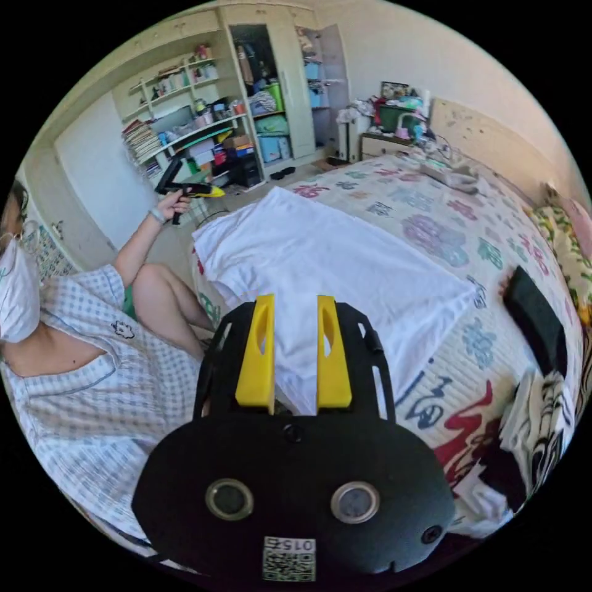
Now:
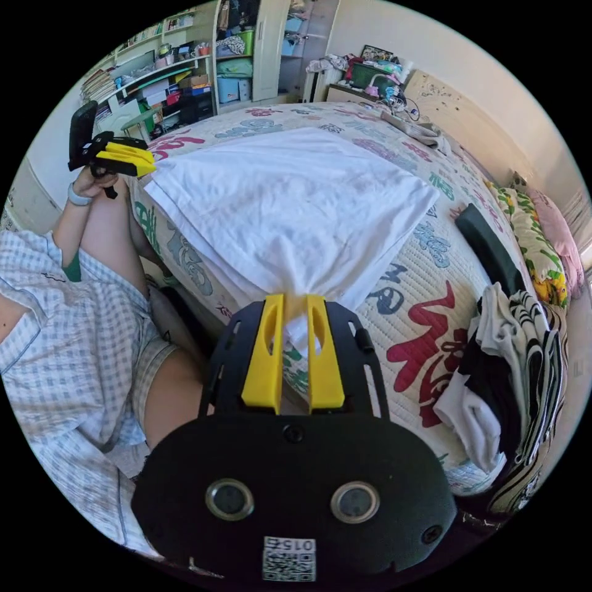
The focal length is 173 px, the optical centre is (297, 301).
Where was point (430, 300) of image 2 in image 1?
[468, 406]
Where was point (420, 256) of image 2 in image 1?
[465, 362]
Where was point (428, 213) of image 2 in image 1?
[478, 305]
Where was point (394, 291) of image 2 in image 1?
[435, 408]
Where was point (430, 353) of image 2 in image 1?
[459, 450]
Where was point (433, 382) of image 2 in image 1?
[457, 470]
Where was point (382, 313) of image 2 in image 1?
[422, 428]
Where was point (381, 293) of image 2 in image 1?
[423, 413]
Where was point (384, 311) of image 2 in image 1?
[423, 426]
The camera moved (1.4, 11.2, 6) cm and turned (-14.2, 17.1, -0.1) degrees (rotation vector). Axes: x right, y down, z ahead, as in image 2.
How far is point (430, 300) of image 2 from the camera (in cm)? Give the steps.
Same point in image 1: (468, 406)
Lens distortion: too large to triangulate
Depth by eye: about 20.5 cm
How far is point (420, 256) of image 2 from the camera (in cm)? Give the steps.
Same point in image 1: (465, 362)
Lens distortion: too large to triangulate
Depth by eye: about 22.7 cm
